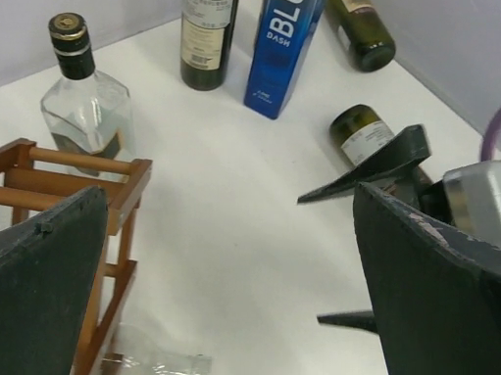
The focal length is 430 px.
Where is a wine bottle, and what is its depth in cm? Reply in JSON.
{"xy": [356, 22], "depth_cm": 70.8}
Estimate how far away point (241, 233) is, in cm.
54.3
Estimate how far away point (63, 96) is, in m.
0.375
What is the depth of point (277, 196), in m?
0.579
